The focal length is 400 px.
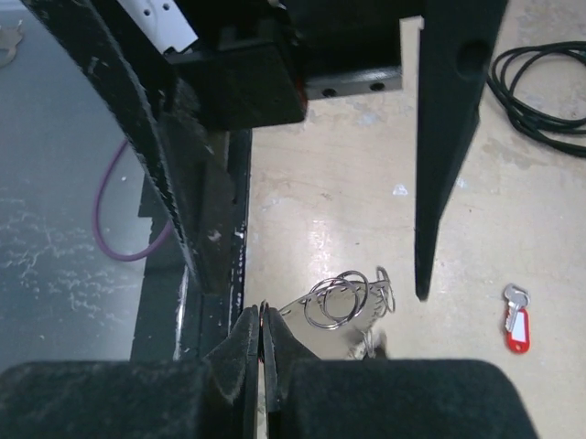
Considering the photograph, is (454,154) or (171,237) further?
(171,237)

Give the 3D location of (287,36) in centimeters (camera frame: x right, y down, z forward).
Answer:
(-0.2, -6.6, 14.3)

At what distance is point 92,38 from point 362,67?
3.87 inches

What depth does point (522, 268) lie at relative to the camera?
0.44 m

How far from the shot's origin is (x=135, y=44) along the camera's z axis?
12.0 cm

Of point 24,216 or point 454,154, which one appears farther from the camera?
point 24,216

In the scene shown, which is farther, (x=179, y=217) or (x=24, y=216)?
(x=24, y=216)

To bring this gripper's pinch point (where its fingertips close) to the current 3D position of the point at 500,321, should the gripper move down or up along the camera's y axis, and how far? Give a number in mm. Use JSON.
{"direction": "down", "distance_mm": 76}

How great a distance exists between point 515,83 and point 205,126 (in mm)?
518

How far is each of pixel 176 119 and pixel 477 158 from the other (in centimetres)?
44.7

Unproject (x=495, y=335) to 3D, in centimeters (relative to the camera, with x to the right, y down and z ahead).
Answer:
(20.4, 11.7, 41.0)

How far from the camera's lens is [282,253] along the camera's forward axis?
448 mm

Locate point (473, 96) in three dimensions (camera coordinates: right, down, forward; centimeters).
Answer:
(4.7, -3.2, 10.8)

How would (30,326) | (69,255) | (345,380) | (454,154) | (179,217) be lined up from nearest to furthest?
(345,380), (454,154), (179,217), (30,326), (69,255)

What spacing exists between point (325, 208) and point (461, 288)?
16.9 cm

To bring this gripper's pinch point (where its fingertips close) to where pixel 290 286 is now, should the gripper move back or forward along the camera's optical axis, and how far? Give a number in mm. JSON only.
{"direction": "forward", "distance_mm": 285}

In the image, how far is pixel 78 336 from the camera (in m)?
0.40

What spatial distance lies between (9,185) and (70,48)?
0.47 metres

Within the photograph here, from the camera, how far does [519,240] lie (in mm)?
453

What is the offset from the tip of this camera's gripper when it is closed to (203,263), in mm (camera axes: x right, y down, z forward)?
(-24, -11, 8)

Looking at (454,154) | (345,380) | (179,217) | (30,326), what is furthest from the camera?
(30,326)

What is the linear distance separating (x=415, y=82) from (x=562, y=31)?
234 millimetres

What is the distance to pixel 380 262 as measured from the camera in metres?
0.44

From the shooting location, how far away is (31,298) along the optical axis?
42.0cm

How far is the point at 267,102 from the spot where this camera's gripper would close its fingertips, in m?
0.08

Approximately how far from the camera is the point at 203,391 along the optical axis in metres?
0.04

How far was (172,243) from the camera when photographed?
1.465ft
